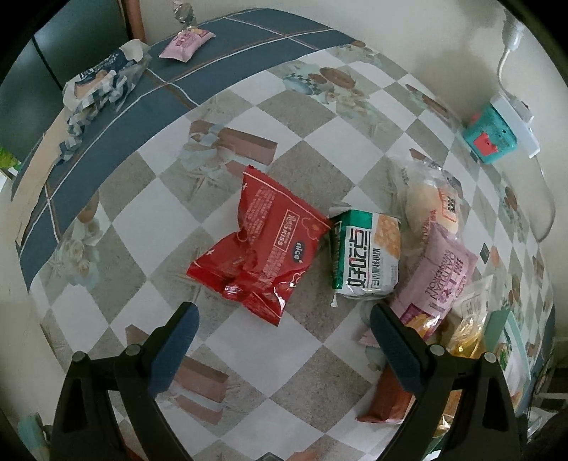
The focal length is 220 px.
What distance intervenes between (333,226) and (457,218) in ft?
0.393

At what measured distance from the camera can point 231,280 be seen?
0.430 feet

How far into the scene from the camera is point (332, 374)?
148 millimetres

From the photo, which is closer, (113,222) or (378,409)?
(378,409)

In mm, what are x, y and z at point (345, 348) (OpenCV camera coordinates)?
(50, 83, 154)

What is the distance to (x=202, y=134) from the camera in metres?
0.181

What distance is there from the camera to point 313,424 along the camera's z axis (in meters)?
0.135

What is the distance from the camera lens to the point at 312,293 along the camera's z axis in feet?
0.528

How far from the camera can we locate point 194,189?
6.62 inches

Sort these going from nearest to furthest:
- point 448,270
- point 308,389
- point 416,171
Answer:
1. point 448,270
2. point 308,389
3. point 416,171

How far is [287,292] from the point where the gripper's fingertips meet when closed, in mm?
6

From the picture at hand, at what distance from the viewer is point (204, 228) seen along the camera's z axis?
16.2 centimetres

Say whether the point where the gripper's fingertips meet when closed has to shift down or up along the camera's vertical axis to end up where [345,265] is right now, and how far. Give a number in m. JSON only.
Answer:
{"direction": "up", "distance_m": 0.020}

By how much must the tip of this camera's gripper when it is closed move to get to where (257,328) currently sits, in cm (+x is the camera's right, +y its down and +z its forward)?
(-1.8, 2.7, 2.0)

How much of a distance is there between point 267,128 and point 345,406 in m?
0.263

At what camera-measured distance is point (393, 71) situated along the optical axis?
0.255m

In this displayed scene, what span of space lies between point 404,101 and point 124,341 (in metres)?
0.442

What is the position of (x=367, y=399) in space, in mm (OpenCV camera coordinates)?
(74, 137, 145)

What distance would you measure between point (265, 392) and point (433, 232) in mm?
169

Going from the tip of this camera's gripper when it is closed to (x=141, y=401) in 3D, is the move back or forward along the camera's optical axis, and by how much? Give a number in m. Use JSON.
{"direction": "back", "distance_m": 0.091}

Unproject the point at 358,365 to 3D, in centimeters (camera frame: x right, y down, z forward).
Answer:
(6.2, 10.0, 15.2)

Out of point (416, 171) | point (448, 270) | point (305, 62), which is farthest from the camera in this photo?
point (305, 62)

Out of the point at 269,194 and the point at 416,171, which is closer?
the point at 269,194

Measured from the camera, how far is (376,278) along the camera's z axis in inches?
5.59

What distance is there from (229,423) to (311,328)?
0.350ft

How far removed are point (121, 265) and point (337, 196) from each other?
0.195m

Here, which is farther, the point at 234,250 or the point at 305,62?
the point at 305,62
